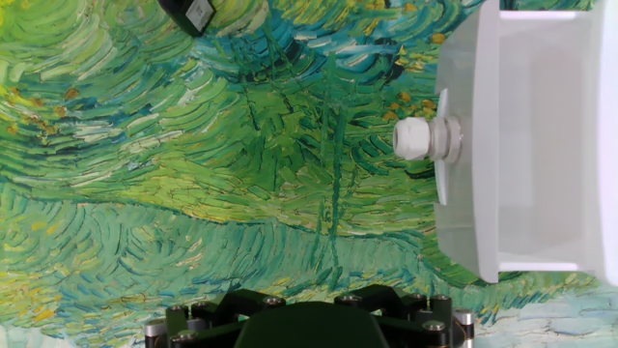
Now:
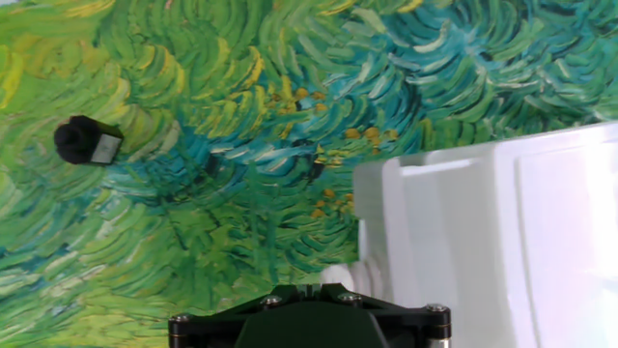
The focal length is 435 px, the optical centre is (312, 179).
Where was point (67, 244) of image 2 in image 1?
[150, 105]
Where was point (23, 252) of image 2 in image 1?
[110, 106]
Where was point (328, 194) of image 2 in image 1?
[404, 98]
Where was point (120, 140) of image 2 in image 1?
[212, 12]
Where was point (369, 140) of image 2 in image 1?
hidden
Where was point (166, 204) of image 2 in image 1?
[246, 82]
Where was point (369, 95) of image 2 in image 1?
[462, 2]
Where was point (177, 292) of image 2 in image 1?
[244, 169]
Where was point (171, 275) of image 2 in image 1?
[241, 150]
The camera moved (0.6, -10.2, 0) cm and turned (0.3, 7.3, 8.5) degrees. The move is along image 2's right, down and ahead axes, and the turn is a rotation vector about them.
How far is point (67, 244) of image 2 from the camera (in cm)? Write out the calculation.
Same point in image 1: (150, 105)
Lens distortion: small
Without the rotation = (150, 105) rotated by (-0.3, -7.3, -8.5) degrees = (74, 133)
Disparity in y = 133 - 244 = -111 px
Pixels from centre = 133 - 179 = -46 px
Depth = (focal length * move down - pixels from centre * move ahead) / disparity = (435 * (-10.2) - (-46) * 0) / (-111) = (-4437 - 0) / (-111) = -4437 / (-111) = 40.0 cm
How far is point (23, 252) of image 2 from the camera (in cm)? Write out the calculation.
Same point in image 1: (110, 106)
Lens distortion: small
Without the rotation = (110, 106) rotated by (-0.3, -7.3, -8.5) degrees = (29, 140)
Disparity in y = 140 - 252 = -112 px
Pixels from centre = 140 - 179 = -39 px
Depth = (focal length * move down - pixels from centre * move ahead) / disparity = (435 * (-10.2) - (-39) * 0) / (-112) = (-4437 - 0) / (-112) = -4437 / (-112) = 39.6 cm
